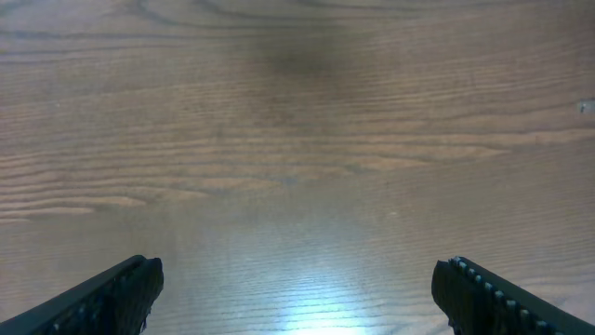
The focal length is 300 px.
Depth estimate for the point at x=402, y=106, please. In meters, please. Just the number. 0.375
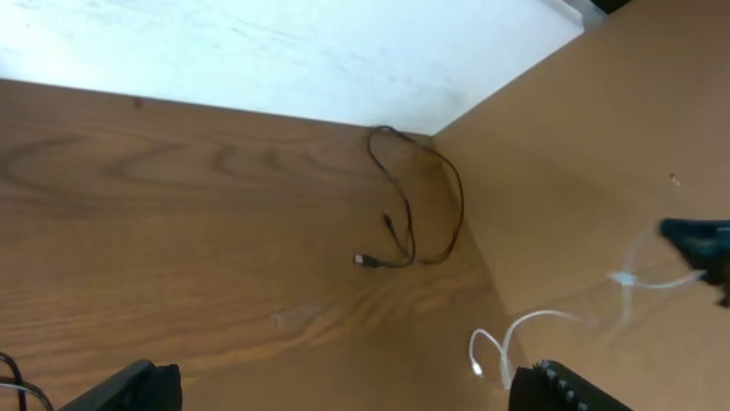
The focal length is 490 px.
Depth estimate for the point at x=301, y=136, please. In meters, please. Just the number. 0.783
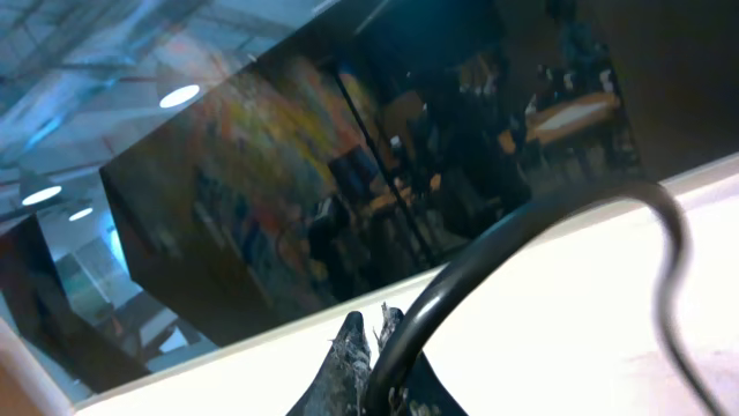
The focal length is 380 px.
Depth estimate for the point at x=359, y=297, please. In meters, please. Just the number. 0.654
